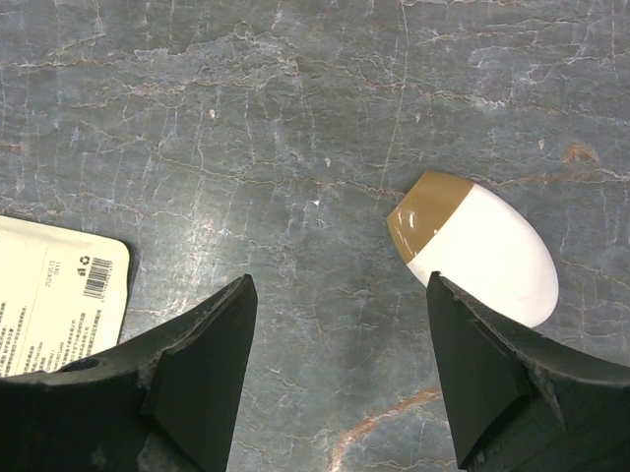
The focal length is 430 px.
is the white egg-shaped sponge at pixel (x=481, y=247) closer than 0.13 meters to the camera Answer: no
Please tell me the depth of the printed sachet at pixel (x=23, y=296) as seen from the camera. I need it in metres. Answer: 0.251
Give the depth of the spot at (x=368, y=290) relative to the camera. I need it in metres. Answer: 0.238
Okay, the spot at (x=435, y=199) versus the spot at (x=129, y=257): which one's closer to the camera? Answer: spot at (x=435, y=199)
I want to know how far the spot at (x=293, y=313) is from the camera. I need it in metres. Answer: 0.241
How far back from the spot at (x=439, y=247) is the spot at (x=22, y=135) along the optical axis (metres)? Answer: 0.047
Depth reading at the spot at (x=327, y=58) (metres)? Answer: 0.247
